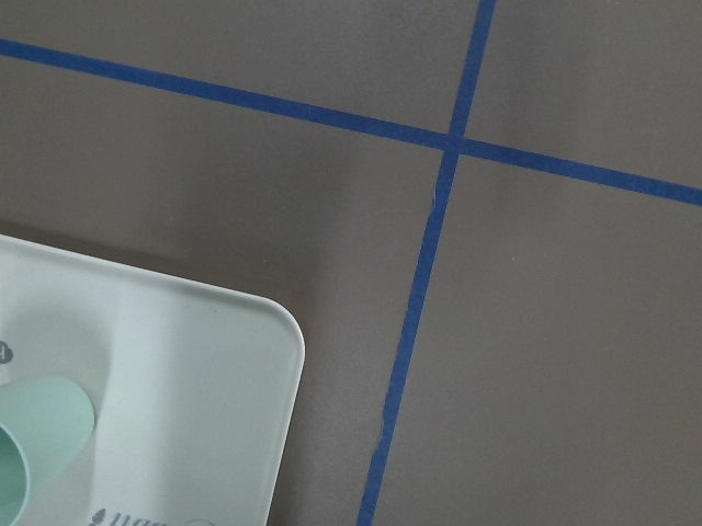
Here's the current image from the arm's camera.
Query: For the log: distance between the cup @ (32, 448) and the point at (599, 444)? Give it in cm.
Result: About 33.4 centimeters apart.
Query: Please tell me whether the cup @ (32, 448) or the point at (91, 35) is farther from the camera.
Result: The point at (91, 35) is deeper.
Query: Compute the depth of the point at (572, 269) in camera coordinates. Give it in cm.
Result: 32.0 centimeters, roughly.
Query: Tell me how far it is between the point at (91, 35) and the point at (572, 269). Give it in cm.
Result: Looks like 33.7 centimeters.
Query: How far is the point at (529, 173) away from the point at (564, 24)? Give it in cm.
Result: Straight line: 9.2 centimeters.
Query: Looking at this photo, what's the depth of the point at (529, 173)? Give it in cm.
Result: The depth is 31.6 centimeters.
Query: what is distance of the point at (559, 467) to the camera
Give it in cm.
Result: About 32.9 centimeters.
